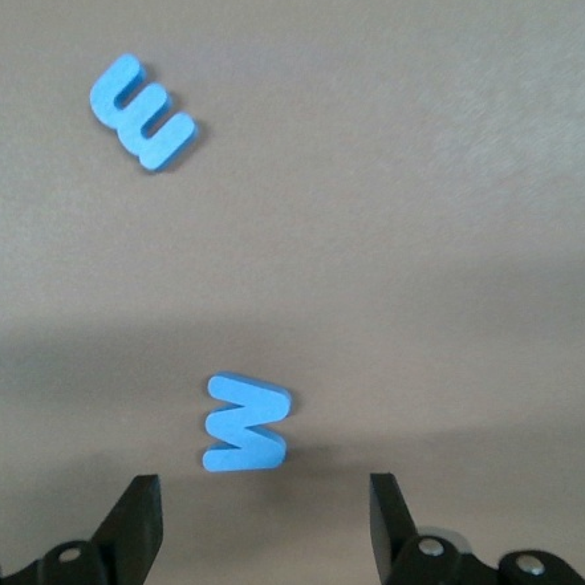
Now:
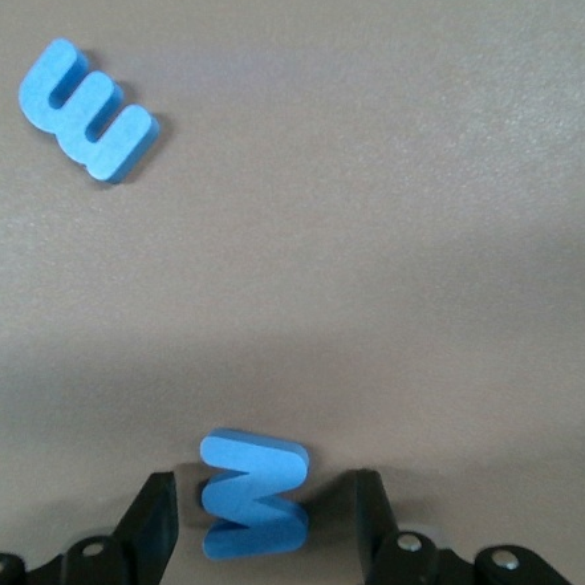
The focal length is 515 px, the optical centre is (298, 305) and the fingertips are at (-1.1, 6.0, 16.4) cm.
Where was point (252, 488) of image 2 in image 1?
[245, 418]
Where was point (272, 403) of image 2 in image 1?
[267, 355]
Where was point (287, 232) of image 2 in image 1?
[290, 224]
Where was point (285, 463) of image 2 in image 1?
[273, 401]
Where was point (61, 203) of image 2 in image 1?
[113, 183]
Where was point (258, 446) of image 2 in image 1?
[253, 386]
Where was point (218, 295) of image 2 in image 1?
[231, 267]
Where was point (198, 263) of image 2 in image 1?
[218, 240]
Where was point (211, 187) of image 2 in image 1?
[235, 182]
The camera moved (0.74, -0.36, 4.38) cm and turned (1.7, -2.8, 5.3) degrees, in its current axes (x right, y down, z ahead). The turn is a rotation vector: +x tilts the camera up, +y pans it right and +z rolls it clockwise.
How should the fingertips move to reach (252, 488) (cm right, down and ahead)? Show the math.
In image 1: (245, 418)
Lens distortion: small
With the camera's turn undone = (245, 418) rotated by (-1.7, 2.8, -5.3) degrees = (281, 437)
Shift in y = 437 - 488 = -51 px
Pixels from centre = 437 - 305 = 132 px
Depth = (focal length × move down - pixels from centre × move ahead) / shift = (515 × (-0.36) - 132 × 4.38) / (-51) = (-185.4 - 578.16) / (-51) = -763.56 / (-51) = 15.0 cm
Right of the camera = (x - centre x) × depth / focal length = (252 - 298) × 15.0 / 515 = -1.3 cm
Down from the camera = (y - centre y) × depth / focal length = (488 - 305) × 15.0 / 515 = 5.3 cm
Offset = (right, down, depth) - fingertips = (-1.3, 5.3, 15.0) - (-1.1, 6.0, 16.4) = (-0.2, -0.7, -1.4) cm
Between the fingers? yes
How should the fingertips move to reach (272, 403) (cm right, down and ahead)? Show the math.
In image 1: (267, 355)
Lens distortion: small
With the camera's turn undone = (267, 355) rotated by (-1.7, 2.8, -5.3) degrees = (298, 372)
Shift in y = 372 - 403 = -31 px
Pixels from centre = 372 - 305 = 67 px
Depth = (focal length × move down - pixels from centre × move ahead) / shift = (515 × (-0.36) - 67 × 4.38) / (-31) = (-185.4 - 293.46) / (-31) = -478.86 / (-31) = 15.4 cm
Right of the camera = (x - centre x) × depth / focal length = (272 - 298) × 15.4 / 515 = -0.8 cm
Down from the camera = (y - centre y) × depth / focal length = (403 - 305) × 15.4 / 515 = 2.9 cm
Offset = (right, down, depth) - fingertips = (-0.8, 2.9, 15.4) - (-1.1, 6.0, 16.4) = (0.3, -3.1, -1.0) cm
Between the fingers? no
